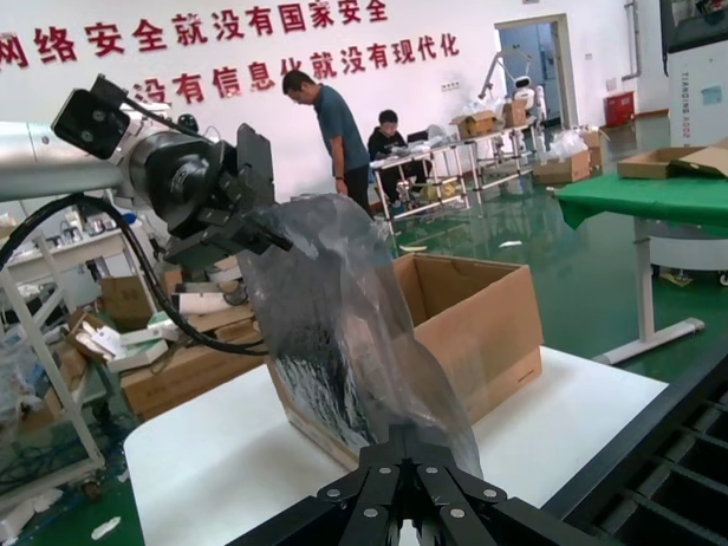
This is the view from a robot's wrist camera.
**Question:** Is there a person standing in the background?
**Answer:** Yes, a person in a dark teal shirt is standing near the wall.

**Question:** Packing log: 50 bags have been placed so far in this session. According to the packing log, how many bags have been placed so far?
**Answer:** 50 bags

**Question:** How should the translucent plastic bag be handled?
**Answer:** It should be gripped gently and moved slowly so that the thin plastic does not tear or snag.

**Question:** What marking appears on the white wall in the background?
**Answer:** Large red Chinese characters

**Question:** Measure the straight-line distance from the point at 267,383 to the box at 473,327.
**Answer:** about 0.43 metres

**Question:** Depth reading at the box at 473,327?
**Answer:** about 0.55 metres

